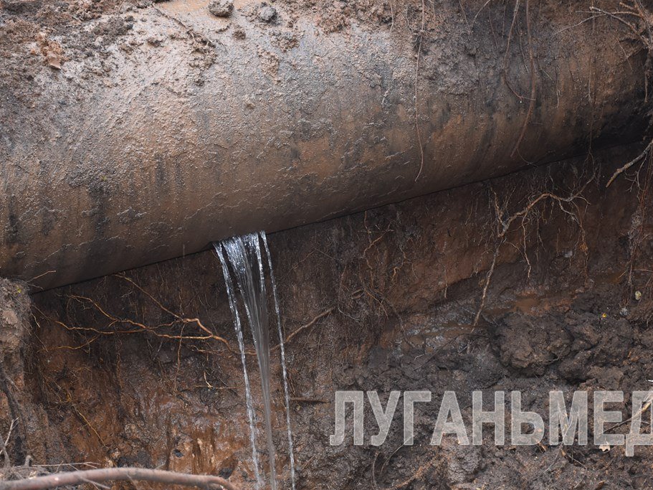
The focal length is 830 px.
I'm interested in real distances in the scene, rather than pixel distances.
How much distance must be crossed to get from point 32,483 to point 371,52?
6.90ft

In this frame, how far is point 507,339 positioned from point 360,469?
101 centimetres

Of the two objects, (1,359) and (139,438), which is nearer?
(1,359)

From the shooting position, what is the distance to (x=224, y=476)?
4141mm

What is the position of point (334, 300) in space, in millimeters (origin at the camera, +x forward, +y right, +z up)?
(4270, 41, -288)

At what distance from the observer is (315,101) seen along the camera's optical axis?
10.5 feet

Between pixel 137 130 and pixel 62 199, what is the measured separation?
13.9 inches

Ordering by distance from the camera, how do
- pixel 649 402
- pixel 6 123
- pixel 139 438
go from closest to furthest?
pixel 6 123 → pixel 649 402 → pixel 139 438

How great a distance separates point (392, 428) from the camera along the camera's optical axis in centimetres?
416

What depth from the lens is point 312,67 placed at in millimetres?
3214

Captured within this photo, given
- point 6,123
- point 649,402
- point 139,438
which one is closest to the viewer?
point 6,123

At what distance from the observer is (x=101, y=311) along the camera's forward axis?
3.86 metres

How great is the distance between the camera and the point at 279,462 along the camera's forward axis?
4.20 metres

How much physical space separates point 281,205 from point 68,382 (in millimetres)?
1393

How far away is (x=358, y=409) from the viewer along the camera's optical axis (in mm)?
4252

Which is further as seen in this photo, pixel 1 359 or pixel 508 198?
pixel 508 198

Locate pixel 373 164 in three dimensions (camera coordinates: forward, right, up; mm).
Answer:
(3391, 191, 328)

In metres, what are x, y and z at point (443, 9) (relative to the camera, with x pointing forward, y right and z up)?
(3.45, 0.49, 0.98)

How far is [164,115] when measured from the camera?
117 inches

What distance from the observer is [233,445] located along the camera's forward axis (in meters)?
4.17

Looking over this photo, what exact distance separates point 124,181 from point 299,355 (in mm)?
1642

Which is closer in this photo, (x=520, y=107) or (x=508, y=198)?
(x=520, y=107)

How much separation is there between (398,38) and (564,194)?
1.47 m
